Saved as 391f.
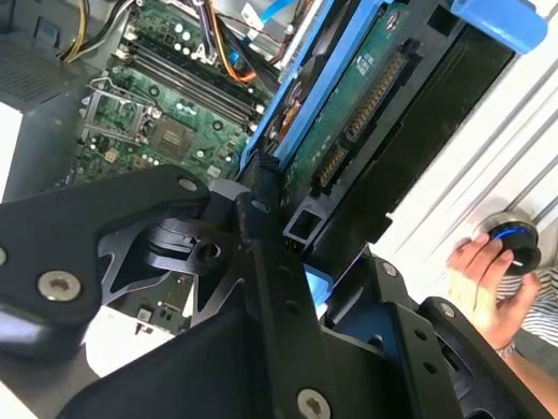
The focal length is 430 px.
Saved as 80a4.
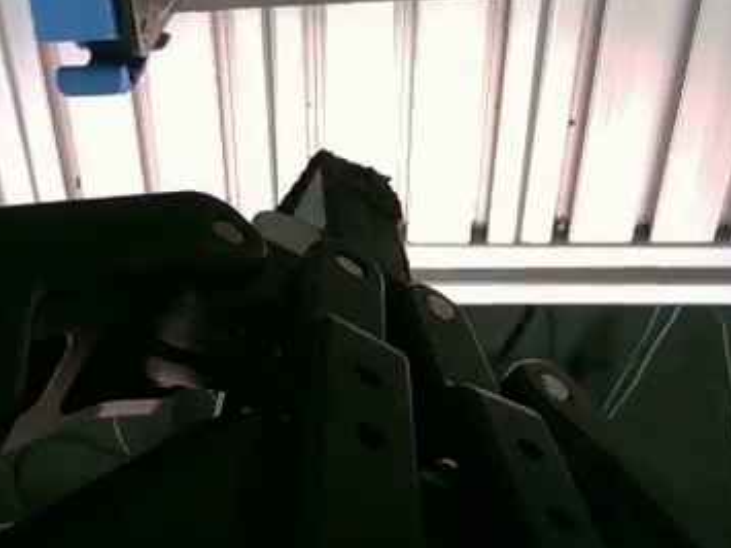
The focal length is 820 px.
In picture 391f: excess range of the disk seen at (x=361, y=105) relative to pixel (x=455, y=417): 4 cm
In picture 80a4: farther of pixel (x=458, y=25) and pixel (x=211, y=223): Pixel (x=458, y=25)
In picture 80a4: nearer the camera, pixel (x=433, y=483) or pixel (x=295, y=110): Pixel (x=433, y=483)
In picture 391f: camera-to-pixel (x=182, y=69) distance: 42 cm
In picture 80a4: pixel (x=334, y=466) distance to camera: 8 cm
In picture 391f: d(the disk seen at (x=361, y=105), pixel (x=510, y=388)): 8 cm
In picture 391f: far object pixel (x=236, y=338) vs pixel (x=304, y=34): Pixel (x=304, y=34)
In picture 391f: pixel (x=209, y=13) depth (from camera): 36 cm
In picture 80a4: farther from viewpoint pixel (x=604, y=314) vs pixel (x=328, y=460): Pixel (x=604, y=314)
